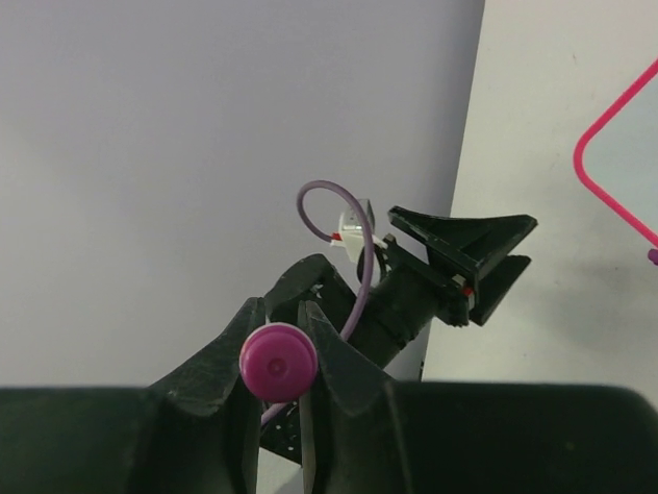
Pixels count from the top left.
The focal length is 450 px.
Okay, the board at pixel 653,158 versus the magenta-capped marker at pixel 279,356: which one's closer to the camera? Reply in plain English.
For the board at pixel 653,158 versus the magenta-capped marker at pixel 279,356, closer to the camera is the magenta-capped marker.
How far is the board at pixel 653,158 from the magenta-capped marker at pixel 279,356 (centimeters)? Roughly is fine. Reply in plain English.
The Euclidean distance from the board at pixel 653,158 to the magenta-capped marker at pixel 279,356 measures 30 cm.
